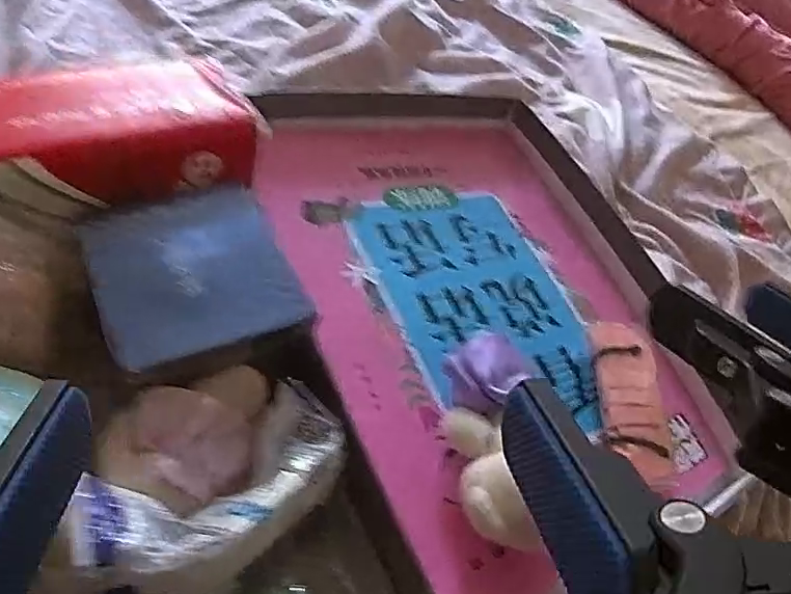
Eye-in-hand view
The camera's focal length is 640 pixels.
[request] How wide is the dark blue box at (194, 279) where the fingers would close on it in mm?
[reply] 73 millimeters
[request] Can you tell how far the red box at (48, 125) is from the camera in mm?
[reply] 237 millimeters
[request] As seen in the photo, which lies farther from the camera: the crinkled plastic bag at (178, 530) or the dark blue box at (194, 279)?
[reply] The dark blue box
